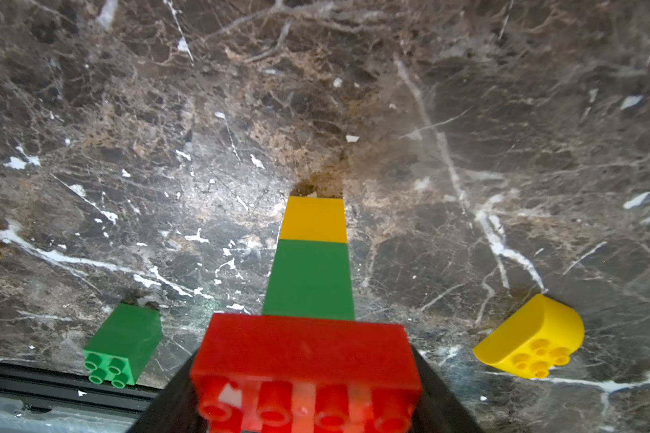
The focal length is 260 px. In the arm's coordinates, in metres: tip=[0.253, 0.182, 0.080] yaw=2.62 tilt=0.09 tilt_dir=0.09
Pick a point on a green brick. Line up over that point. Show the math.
Green brick: at (310, 290)
Spot straight below the gripper: (306, 360)
Error right in the image ≈ 0.000 m
Error up in the image ≈ 0.017 m
Image right, in the arm's axes = (cos(yaw), sin(yaw)) = (cos(2.62), sin(2.62)) = (-0.867, 0.498)
Image up, in the arm's axes = (-sin(yaw), cos(yaw)) = (-0.498, -0.867)
Move = error right × image right + error up × image up = 0.000 × (-0.867, 0.498) + 0.017 × (-0.498, -0.867) = (-0.008, -0.015) m
New position = tip + move = (0.253, 0.182) + (-0.008, -0.015) = (0.245, 0.167) m
Length of the move = √((-0.008)² + (-0.015)²) = 0.017 m
Lined up before the move (within 0.02 m)? 0.017 < 0.02, so yes
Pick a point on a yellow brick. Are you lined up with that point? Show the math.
Yellow brick: at (315, 216)
Spot straight below the gripper: (306, 360)
Error right in the image ≈ 0.000 m
Error up in the image ≈ 0.021 m
Image right, in the arm's axes = (cos(yaw), sin(yaw)) = (cos(2.62), sin(2.62)) = (-0.867, 0.498)
Image up, in the arm's axes = (-sin(yaw), cos(yaw)) = (-0.498, -0.867)
Move = error right × image right + error up × image up = 0.000 × (-0.867, 0.498) + 0.021 × (-0.498, -0.867) = (-0.010, -0.018) m
New position = tip + move = (0.253, 0.182) + (-0.010, -0.018) = (0.243, 0.164) m
Length of the move = √((-0.010)² + (-0.018)²) = 0.021 m
Lined up (within 0.02 m)? 0.021 ≥ 0.02, so no
